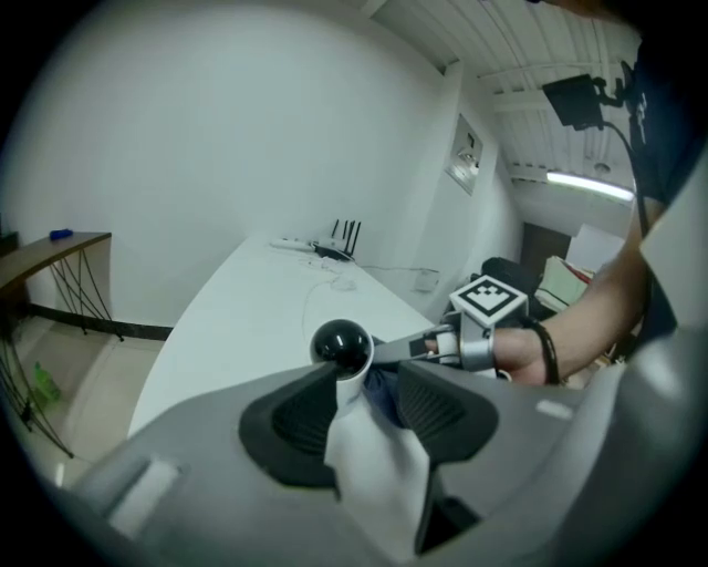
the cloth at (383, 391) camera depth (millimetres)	161
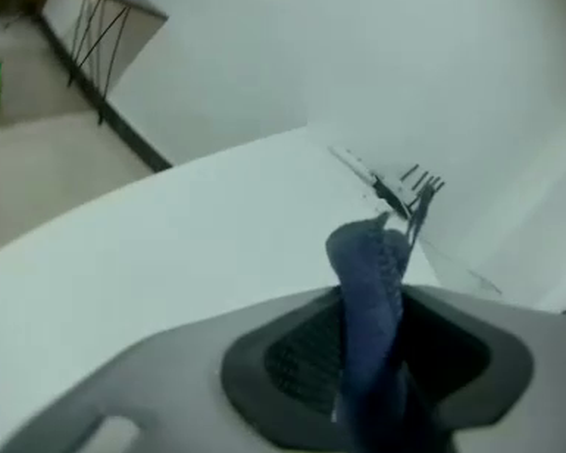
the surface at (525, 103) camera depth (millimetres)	537
